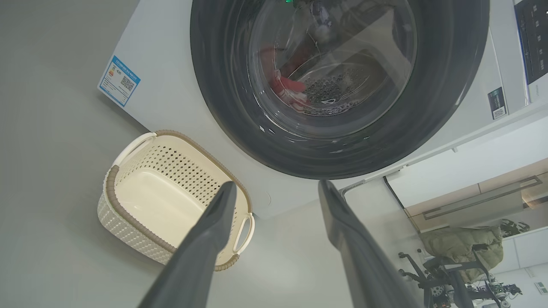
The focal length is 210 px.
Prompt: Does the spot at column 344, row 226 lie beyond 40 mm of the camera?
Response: yes

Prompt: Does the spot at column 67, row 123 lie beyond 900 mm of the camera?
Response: no

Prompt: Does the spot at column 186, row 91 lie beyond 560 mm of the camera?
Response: no

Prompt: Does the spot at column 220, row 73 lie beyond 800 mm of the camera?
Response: no

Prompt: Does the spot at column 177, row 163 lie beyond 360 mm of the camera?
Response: yes

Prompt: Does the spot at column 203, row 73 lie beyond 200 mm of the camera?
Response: yes

